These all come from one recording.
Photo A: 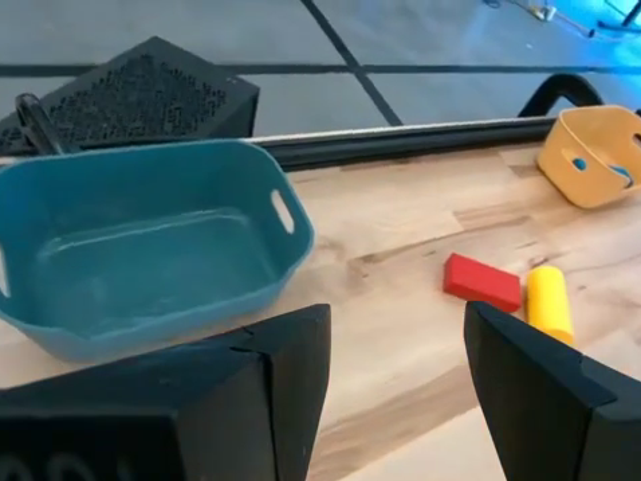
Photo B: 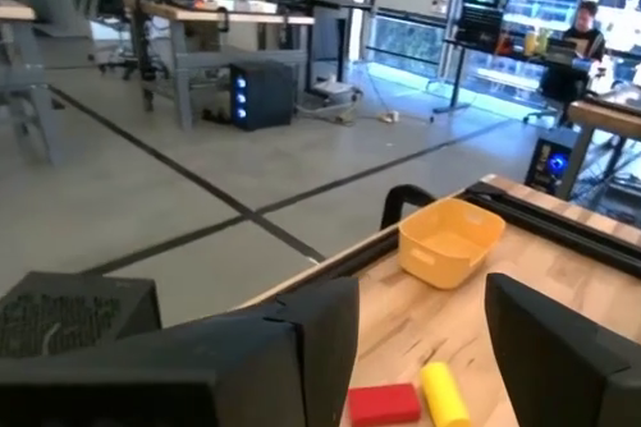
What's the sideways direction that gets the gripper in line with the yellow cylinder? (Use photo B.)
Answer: right
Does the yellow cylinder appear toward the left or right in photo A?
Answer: right
